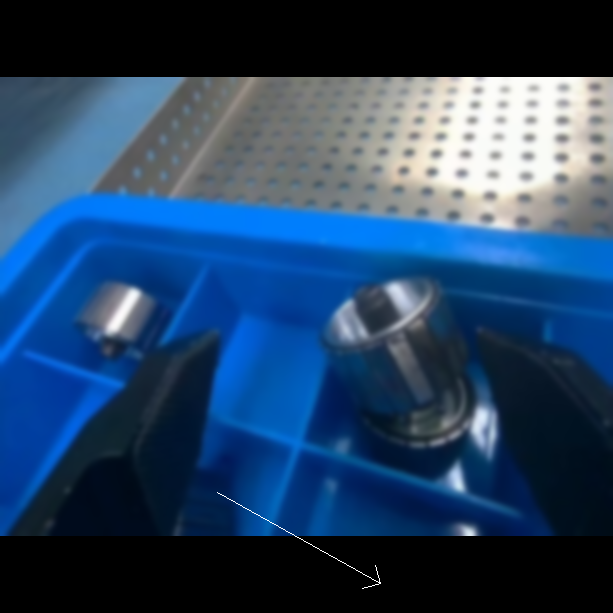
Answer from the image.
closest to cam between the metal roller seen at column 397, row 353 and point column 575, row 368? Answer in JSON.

{"result": "point column 575, row 368"}

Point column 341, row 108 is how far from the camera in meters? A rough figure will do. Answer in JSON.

{"result_m": 0.24}

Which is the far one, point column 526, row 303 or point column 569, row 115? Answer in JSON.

{"result": "point column 569, row 115"}

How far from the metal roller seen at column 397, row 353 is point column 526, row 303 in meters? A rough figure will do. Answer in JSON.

{"result_m": 0.04}

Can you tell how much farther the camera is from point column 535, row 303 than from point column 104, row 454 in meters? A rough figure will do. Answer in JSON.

{"result_m": 0.04}

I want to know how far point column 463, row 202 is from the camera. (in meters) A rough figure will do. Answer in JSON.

{"result_m": 0.18}

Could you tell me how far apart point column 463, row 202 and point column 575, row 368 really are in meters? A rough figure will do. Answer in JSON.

{"result_m": 0.13}

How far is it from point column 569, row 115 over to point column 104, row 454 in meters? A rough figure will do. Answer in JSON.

{"result_m": 0.26}

